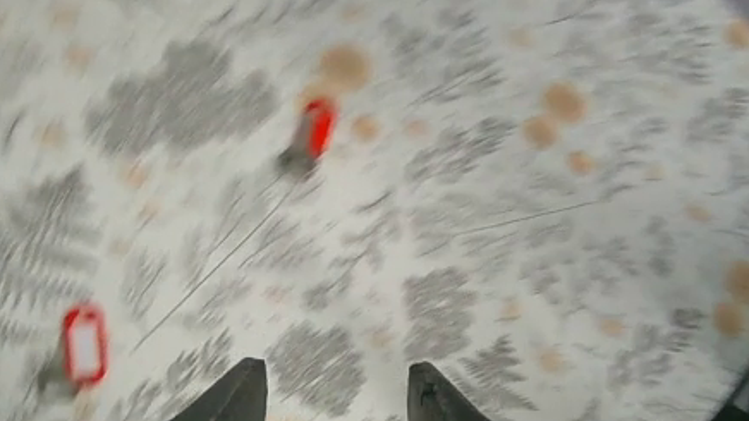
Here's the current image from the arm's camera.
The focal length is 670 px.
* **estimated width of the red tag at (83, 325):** 2.3 cm.
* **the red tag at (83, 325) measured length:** 4.8 cm.
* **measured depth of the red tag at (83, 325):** 38.7 cm.
